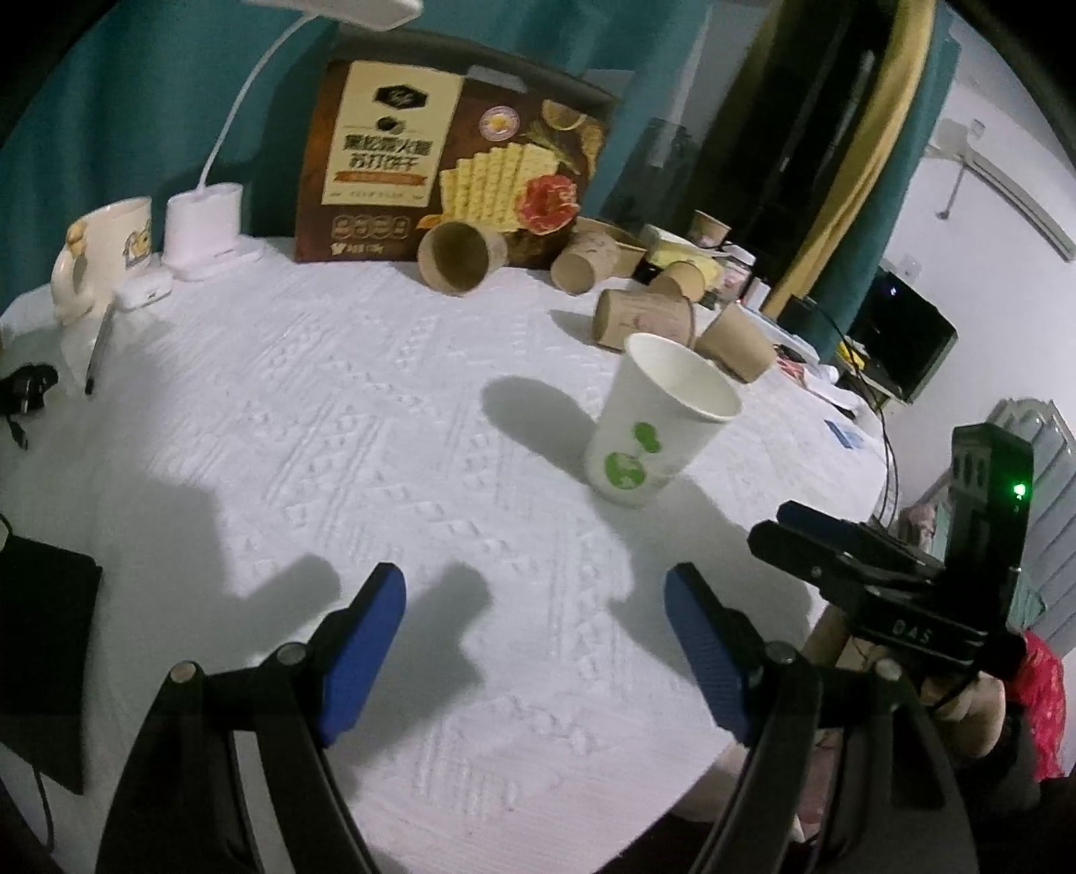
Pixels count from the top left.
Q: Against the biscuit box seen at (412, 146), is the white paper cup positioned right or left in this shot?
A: right
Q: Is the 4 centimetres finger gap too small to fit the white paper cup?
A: yes
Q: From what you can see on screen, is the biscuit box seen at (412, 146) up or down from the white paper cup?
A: up
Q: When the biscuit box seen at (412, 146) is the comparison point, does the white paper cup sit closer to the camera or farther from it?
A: closer
